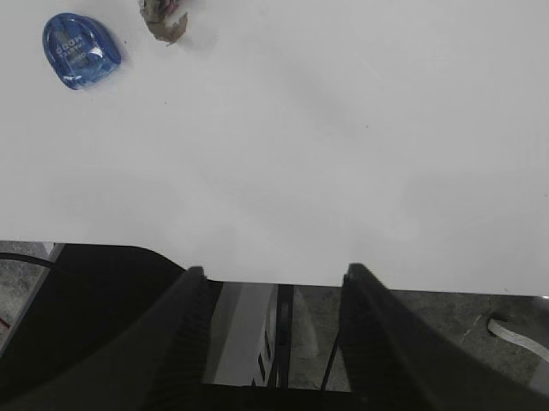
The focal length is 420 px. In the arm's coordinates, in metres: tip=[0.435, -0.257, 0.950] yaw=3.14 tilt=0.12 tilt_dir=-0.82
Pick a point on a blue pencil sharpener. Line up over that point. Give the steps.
Blue pencil sharpener: pixel (81, 50)
Going straight down, the gripper lands at: (288, 147)
Gap right in the image ≈ -0.120 m
Gap up in the image ≈ 0.058 m
Image right, in the arm's axes = (cos(yaw), sin(yaw)) = (cos(3.14), sin(3.14)) = (-1.000, 0.002)
Image up, in the arm's axes = (-sin(yaw), cos(yaw)) = (-0.002, -1.000)
Move = gap right × image right + gap up × image up = -0.120 × (-1.000, 0.002) + 0.058 × (-0.002, -1.000) = (0.120, -0.058) m
New position = tip + move = (0.435, -0.257) + (0.120, -0.058) = (0.555, -0.315) m
Distance to move = √(0.120² + (-0.058)²) = 0.133 m
Lined up before the move (within 0.02 m)? 0.133 ≥ 0.02, so no
